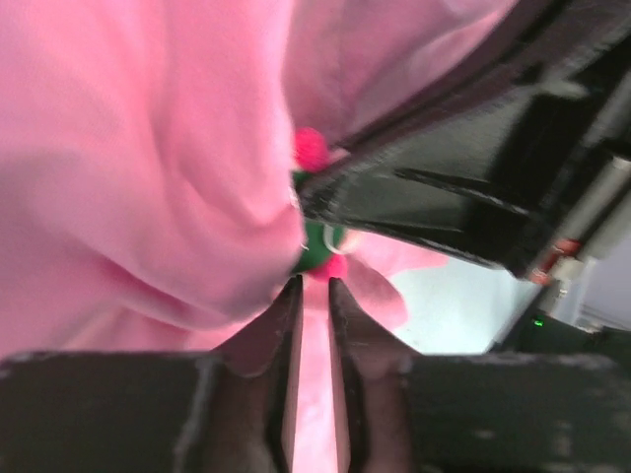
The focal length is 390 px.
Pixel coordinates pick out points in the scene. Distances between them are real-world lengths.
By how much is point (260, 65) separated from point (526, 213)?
102 millimetres

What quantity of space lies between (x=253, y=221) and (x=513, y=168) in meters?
0.094

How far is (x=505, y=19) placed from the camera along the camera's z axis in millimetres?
138

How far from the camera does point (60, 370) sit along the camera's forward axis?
33 mm

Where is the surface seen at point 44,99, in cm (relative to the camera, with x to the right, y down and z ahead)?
(-6.5, -3.3, 9.0)

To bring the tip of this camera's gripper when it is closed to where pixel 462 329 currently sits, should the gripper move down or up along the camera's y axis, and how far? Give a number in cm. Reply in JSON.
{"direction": "down", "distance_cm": 6.5}

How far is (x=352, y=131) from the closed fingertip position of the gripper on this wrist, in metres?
0.071

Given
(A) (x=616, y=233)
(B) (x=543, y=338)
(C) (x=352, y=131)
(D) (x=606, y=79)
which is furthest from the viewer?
(B) (x=543, y=338)

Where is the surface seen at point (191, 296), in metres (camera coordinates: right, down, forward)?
(-0.040, 0.018, 0.121)

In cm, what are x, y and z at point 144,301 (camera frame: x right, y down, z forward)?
(-5.3, 1.9, 11.6)

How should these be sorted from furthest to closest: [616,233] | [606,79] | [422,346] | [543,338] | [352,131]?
[543,338], [422,346], [352,131], [616,233], [606,79]

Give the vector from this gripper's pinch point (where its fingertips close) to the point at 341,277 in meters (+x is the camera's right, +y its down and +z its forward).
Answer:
(0.012, -0.001, 0.016)

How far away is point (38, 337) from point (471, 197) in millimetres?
147

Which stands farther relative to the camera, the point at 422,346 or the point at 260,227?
the point at 422,346

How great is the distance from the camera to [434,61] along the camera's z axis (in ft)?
0.641

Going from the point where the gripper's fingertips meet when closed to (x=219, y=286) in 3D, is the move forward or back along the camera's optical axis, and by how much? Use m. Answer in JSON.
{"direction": "back", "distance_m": 0.024}

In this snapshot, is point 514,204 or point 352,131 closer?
point 514,204

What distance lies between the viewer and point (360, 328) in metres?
0.093

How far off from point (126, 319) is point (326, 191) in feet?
0.258

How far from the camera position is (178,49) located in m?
0.102

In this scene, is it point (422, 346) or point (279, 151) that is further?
point (422, 346)

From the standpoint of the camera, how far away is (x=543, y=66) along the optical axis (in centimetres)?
11.3

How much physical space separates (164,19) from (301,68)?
0.055 meters

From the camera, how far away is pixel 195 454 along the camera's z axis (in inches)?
1.29

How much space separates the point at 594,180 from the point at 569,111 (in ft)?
0.077

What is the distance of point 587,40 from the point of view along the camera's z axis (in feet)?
0.352

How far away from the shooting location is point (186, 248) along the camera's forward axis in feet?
0.386
